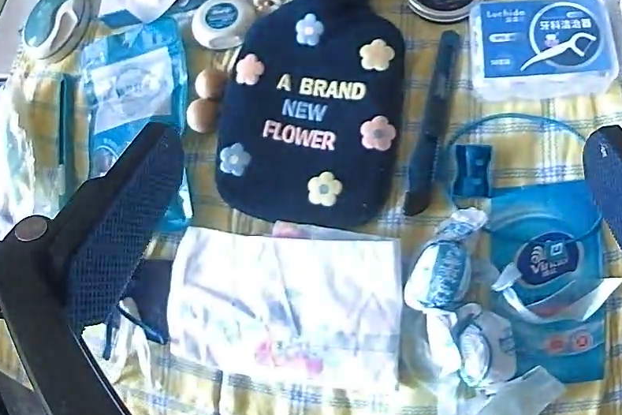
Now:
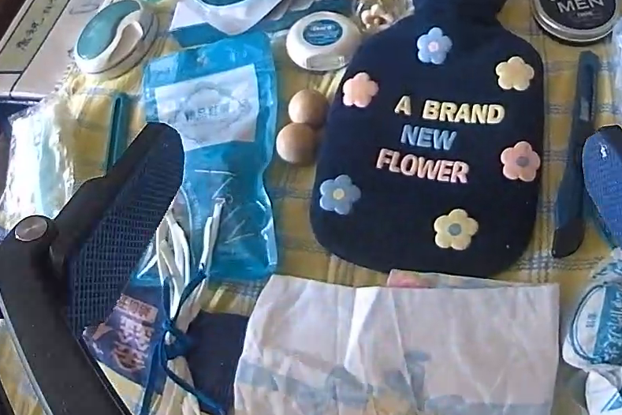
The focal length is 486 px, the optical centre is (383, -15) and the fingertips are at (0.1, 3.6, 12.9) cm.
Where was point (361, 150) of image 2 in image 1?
[251, 121]
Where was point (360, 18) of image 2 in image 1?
[253, 1]
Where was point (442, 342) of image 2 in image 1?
[312, 283]
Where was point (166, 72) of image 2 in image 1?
[98, 57]
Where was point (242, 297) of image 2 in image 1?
[169, 244]
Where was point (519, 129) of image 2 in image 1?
[377, 105]
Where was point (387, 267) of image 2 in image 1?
[274, 219]
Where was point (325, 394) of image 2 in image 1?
[230, 322]
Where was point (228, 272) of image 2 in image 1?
[157, 226]
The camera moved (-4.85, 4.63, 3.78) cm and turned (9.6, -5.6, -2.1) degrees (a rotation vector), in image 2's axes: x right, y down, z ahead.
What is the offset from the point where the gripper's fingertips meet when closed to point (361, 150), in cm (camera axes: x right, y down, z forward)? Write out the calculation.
In image 1: (251, 121)
Lens distortion: too large to triangulate
Depth by eye ≈ 24.1 cm
Right of the camera ≈ -1.1 cm
Down from the camera ≈ 8.5 cm
Offset = (right, down, depth) - fingertips = (-1.1, 8.5, 24.1) - (0.1, 3.6, 12.9) = (-1.2, 4.9, 11.2) cm
Would the fingertips close on that exact spot? no
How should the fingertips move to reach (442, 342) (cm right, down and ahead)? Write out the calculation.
In image 1: (312, 283)
Lens distortion: too large to triangulate
Depth by eye ≈ 15.7 cm
Right of the camera ≈ 2.4 cm
Down from the camera ≈ 14.5 cm
Offset = (right, down, depth) - fingertips = (2.4, 14.5, 15.7) - (0.1, 3.6, 12.9) = (2.3, 10.9, 2.8) cm
Would the fingertips close on that exact spot? no
